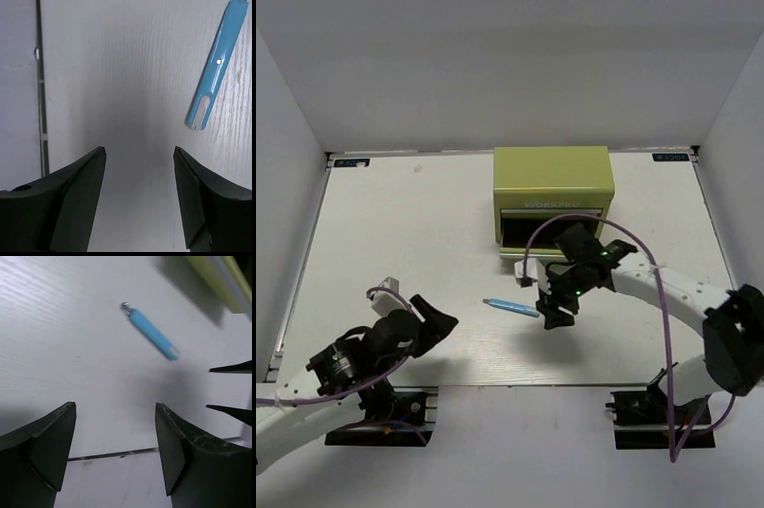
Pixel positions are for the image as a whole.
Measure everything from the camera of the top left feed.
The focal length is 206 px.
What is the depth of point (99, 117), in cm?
22.6
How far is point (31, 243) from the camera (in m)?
0.062
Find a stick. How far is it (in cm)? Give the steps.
Location: (216, 68)
Opposite edges: (207, 60), (227, 67)
Size in the image = sqrt((227 - 207)^2 + (67 - 60)^2) = 21 px
Actual size: about 2.0 cm
Depth = focal length * actual size / size in the image = 206 * 2.0 / 21 = 19.6 cm
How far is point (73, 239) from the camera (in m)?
0.089
